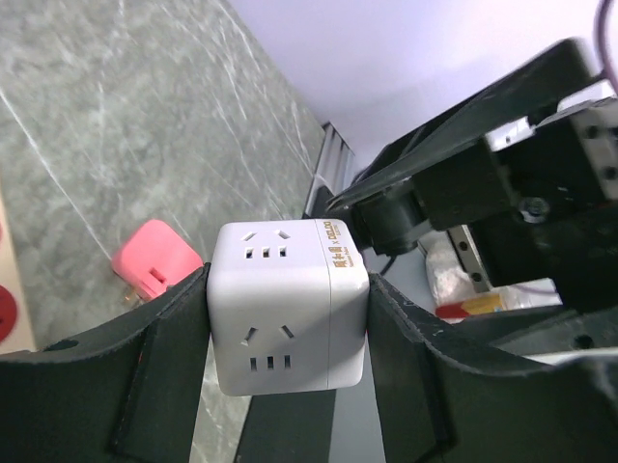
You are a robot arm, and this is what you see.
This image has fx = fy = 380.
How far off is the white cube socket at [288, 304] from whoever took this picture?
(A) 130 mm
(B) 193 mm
A
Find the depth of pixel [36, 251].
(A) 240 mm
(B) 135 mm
A
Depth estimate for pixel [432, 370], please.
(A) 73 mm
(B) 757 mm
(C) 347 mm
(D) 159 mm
A
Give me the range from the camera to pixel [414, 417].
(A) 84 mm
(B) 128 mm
A
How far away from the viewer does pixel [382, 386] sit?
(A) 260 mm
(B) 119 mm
B
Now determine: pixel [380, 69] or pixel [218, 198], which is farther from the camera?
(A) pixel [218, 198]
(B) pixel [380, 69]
B
